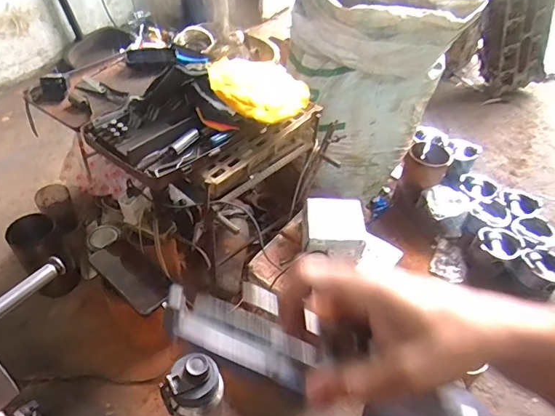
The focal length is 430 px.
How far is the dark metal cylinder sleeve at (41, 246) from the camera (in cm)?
91.7
